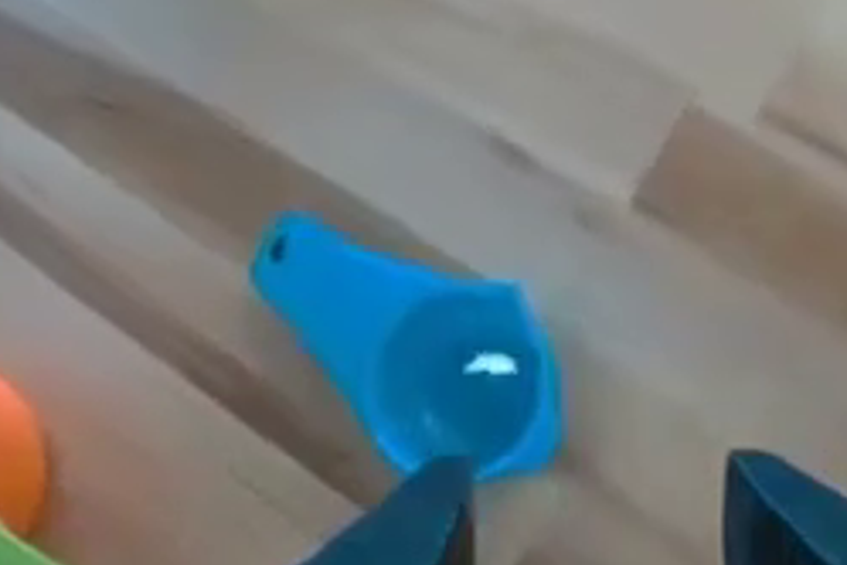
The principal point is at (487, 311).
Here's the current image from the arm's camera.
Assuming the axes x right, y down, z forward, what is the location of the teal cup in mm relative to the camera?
(-22, 22, 350)

